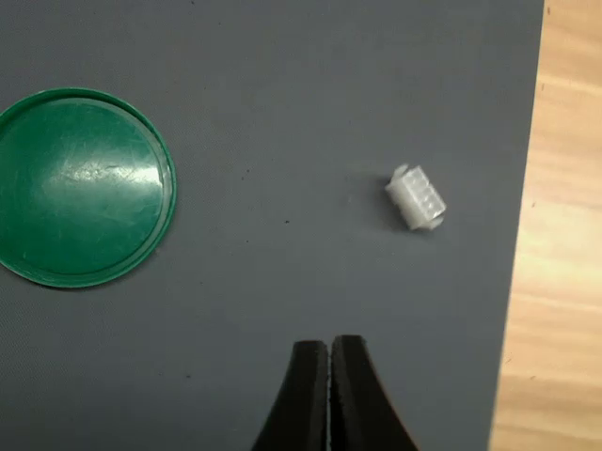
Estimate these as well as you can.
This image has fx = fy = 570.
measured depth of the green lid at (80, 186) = 25 cm
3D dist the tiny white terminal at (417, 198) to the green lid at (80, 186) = 15 cm
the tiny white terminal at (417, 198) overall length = 3 cm
